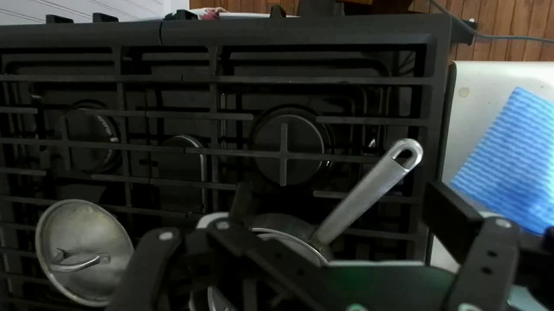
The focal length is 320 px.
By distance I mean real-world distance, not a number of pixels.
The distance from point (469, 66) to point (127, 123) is 48.5 centimetres.
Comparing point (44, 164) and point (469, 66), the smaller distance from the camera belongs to point (469, 66).
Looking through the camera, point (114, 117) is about 53.5 centimetres away.
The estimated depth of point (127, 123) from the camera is 48.7 centimetres.
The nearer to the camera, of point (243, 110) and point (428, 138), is point (428, 138).
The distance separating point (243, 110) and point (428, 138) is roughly 25.7 centimetres.
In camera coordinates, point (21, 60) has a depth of 52.9 centimetres.
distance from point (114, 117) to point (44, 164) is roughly 15.9 centimetres
